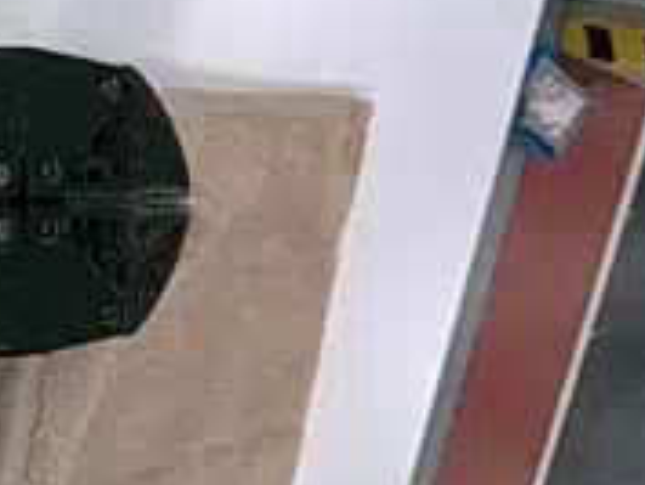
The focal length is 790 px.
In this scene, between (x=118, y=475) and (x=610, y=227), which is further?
(x=610, y=227)

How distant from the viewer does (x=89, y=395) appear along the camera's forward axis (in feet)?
1.21

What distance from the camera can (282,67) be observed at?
0.40m

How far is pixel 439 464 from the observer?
2.81 meters

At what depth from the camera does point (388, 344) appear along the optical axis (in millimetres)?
544

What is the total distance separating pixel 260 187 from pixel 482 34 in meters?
0.20

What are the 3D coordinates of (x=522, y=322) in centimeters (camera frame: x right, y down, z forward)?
(74.9, 30.0, 288.4)

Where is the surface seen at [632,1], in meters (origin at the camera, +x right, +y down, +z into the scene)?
(0.824, -0.643, 1.979)

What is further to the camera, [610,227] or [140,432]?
[610,227]

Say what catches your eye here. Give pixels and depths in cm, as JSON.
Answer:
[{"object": "towel", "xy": [227, 406], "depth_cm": 44.1}]

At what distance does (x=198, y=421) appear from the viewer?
0.43 meters

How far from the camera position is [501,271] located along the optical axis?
259.5 centimetres

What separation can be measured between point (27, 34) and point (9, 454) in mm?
170

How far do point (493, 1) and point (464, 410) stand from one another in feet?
8.05

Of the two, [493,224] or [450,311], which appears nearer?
[450,311]

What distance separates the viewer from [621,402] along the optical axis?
12.474 ft

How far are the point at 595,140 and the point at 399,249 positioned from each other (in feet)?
7.88

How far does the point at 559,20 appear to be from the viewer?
6.924ft
